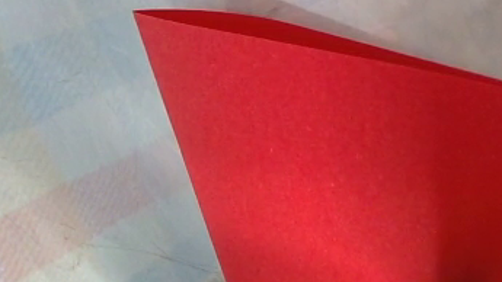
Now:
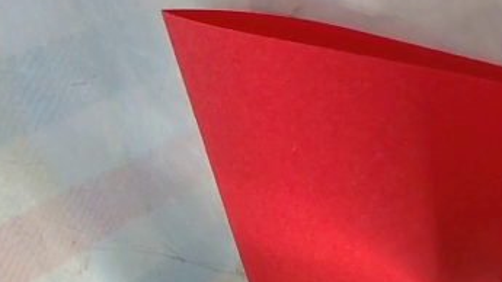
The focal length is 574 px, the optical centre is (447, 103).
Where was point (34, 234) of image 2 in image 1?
[27, 230]
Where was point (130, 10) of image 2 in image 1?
[110, 8]
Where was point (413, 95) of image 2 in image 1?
[392, 100]
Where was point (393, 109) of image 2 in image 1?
[372, 114]
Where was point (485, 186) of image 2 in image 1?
[466, 195]
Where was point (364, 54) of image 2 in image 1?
[341, 57]
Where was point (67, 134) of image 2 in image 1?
[55, 131]
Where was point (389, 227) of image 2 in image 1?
[371, 233]
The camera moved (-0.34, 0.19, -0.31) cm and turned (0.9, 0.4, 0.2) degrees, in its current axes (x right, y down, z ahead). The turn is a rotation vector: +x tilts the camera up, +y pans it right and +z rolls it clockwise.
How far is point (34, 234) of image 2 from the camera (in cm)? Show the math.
Match in image 1: (27, 230)
Lens distortion: too large to triangulate
Depth by eye ≈ 23.0 cm
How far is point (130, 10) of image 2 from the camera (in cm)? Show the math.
Match in image 1: (110, 8)
Lens distortion: small
With the camera's turn undone = (110, 8) rotated by (-0.9, -0.4, -0.2) degrees = (105, 18)
Shift in x = 105 - 130 = -25 px
Pixels from centre = 105 - 447 = -342 px
Depth = (focal length · move right - pixels from centre · move ahead) / shift = (574 · (-0.34) - (-342) · (-0.31)) / (-25) = (-195.16 - 106.02) / (-25) = -301.18 / (-25) = 12.0 cm
